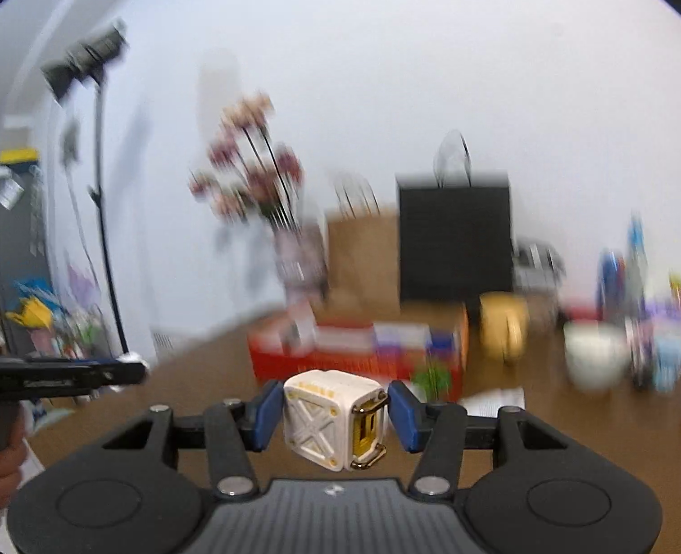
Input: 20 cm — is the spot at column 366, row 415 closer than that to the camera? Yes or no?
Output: yes
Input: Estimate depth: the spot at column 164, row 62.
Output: 105.5 cm
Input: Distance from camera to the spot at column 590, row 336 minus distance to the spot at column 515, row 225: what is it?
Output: -27.7 cm
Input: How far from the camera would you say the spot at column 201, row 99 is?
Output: 101.2 cm
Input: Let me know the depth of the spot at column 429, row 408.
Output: 9.4 cm
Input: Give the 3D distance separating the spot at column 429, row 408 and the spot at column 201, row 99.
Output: 126.1 cm
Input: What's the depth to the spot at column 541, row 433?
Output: 7.0 cm
